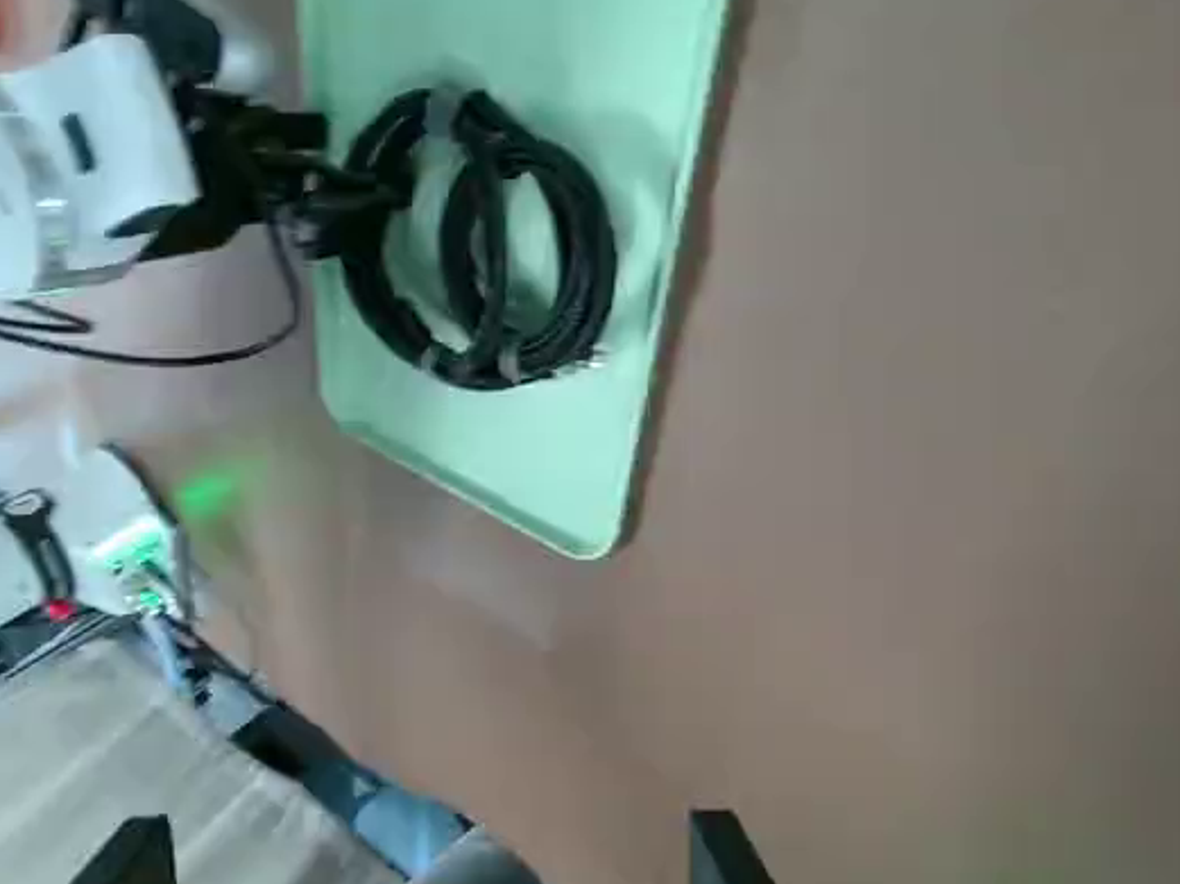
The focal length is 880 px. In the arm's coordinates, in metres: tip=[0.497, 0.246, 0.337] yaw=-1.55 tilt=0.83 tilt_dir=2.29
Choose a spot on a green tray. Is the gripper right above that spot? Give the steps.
Green tray: pixel (599, 51)
Going straight down, the gripper lands at: (980, 284)
Error right in the image ≈ -0.195 m
Error up in the image ≈ 0.074 m
Image right, in the arm's axes = (cos(yaw), sin(yaw)) = (cos(-1.55), sin(-1.55)) = (0.021, -1.000)
Image up, in the arm's axes = (-sin(yaw), cos(yaw)) = (1.000, 0.021)
Move = error right × image right + error up × image up = -0.195 × (0.021, -1.000) + 0.074 × (1.000, 0.021) = (0.070, 0.197) m
New position = tip + move = (0.497, 0.246) + (0.070, 0.197) = (0.567, 0.443) m
Length of the move = √(0.070² + 0.197²) = 0.209 m
Lined up (within 0.02 m)? 0.209 ≥ 0.02, so no
